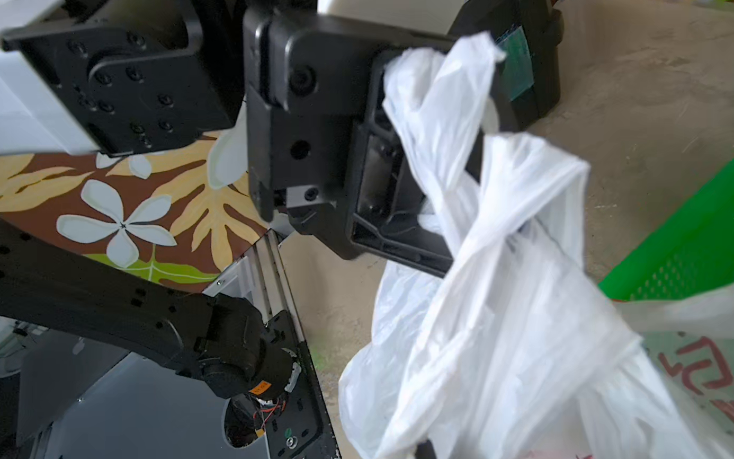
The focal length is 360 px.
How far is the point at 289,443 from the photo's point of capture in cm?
42.0

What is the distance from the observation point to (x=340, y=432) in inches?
15.98

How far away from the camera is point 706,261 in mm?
253

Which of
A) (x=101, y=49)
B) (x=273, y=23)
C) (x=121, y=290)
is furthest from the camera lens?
(x=121, y=290)

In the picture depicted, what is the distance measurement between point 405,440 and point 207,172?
0.623 meters

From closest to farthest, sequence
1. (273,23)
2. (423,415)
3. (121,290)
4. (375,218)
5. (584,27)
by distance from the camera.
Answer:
1. (423,415)
2. (273,23)
3. (375,218)
4. (121,290)
5. (584,27)

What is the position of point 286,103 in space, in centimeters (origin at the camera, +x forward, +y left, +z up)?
(11.1, 2.3, 3.4)

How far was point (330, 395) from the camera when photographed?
17.44 inches

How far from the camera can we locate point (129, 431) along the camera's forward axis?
60.8cm

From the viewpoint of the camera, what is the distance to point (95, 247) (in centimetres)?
62.3

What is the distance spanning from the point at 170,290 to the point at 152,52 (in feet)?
0.902

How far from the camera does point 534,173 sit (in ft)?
0.247

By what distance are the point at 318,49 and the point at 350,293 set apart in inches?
17.19

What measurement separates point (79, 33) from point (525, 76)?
43.5 cm

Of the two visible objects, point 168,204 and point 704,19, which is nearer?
point 704,19

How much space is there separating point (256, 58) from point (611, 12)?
26.44 inches

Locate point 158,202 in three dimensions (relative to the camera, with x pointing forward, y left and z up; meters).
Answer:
(0.624, 0.331, 0.038)

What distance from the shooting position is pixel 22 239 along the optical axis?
12.30 inches

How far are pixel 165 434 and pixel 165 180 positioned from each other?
1.197ft

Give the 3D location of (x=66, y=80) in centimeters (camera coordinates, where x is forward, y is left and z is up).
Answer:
(18.1, 13.2, 6.1)

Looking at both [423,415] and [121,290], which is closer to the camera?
[423,415]

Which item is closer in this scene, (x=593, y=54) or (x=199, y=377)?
(x=199, y=377)

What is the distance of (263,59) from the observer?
0.116 metres
